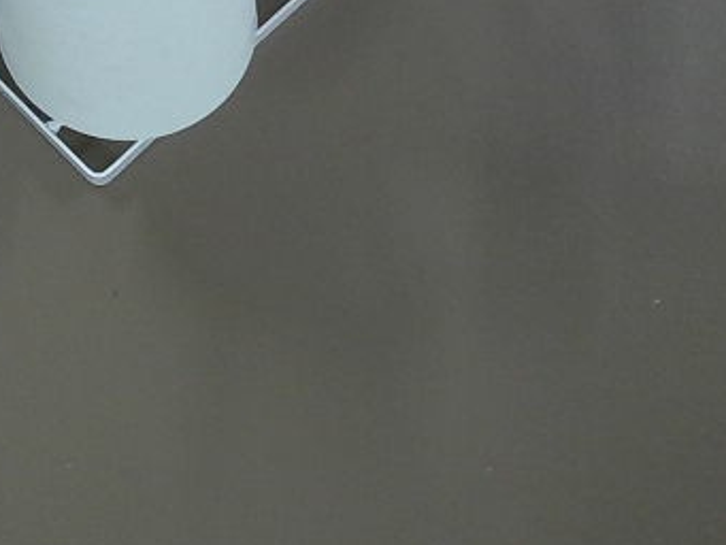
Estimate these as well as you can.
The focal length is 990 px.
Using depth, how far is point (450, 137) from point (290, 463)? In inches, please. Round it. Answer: 5 in
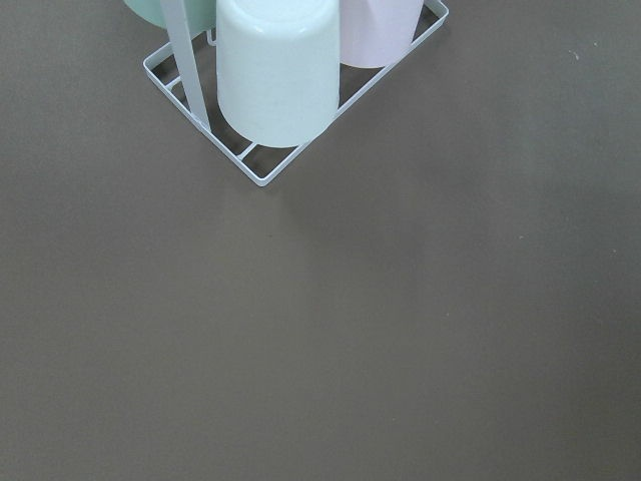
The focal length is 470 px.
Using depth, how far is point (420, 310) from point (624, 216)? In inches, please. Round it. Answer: 8 in
